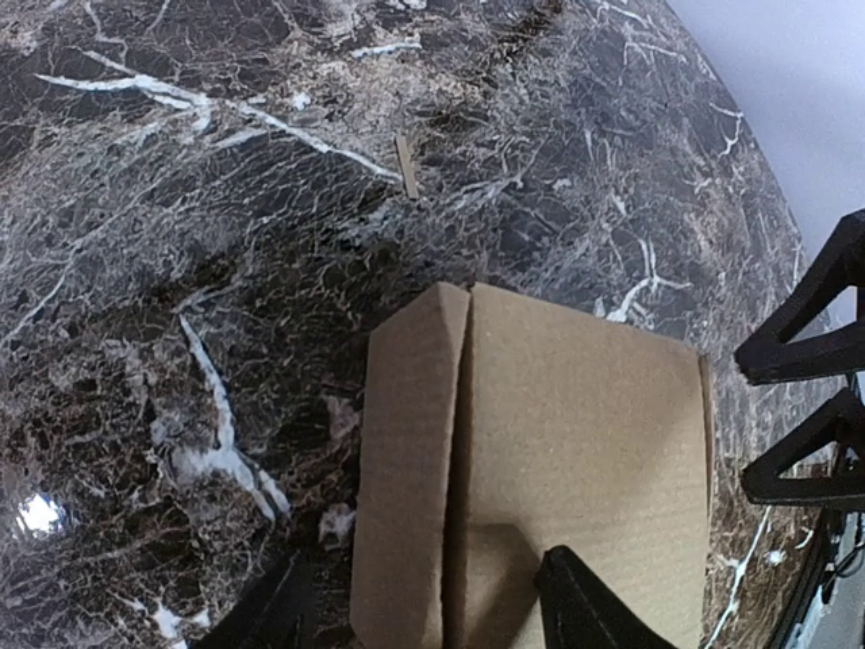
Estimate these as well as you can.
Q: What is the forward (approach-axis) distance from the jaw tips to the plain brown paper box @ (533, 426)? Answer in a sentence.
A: Counting only the direction the gripper points, the plain brown paper box @ (533, 426) is ahead of the jaw tips by 1 in.
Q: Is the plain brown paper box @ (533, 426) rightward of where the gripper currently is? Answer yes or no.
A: Yes
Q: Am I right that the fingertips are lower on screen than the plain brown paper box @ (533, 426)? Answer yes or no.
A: Yes.
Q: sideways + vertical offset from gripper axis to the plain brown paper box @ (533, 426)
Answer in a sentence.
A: Aligning the claw with the plain brown paper box @ (533, 426) in gripper coordinates takes 1 in to the right and 1 in up.
